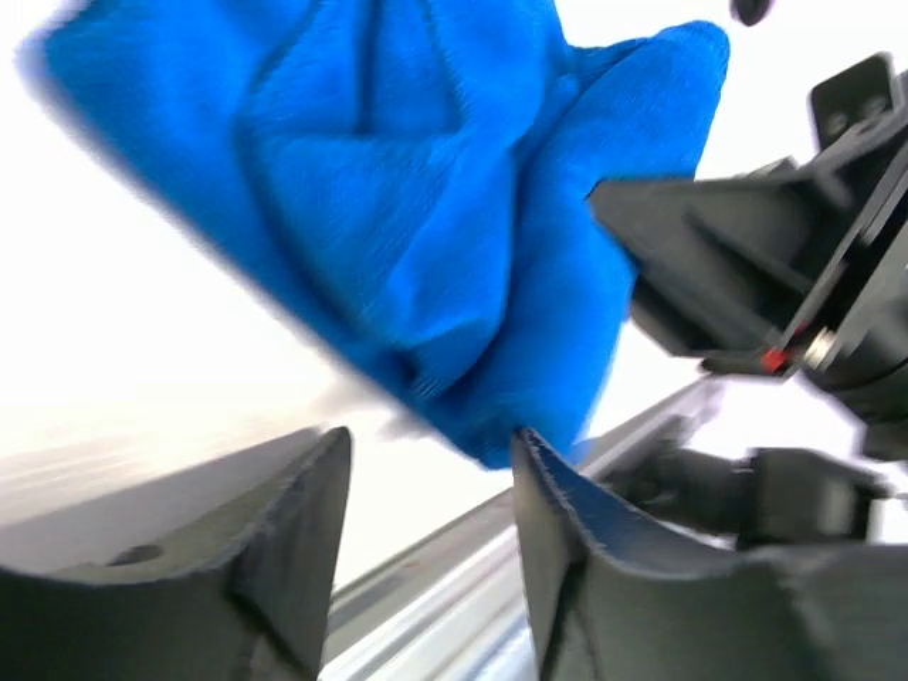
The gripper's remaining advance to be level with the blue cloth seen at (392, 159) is 4 cm.
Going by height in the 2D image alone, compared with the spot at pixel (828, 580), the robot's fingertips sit higher.
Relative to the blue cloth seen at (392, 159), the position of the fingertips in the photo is lower.
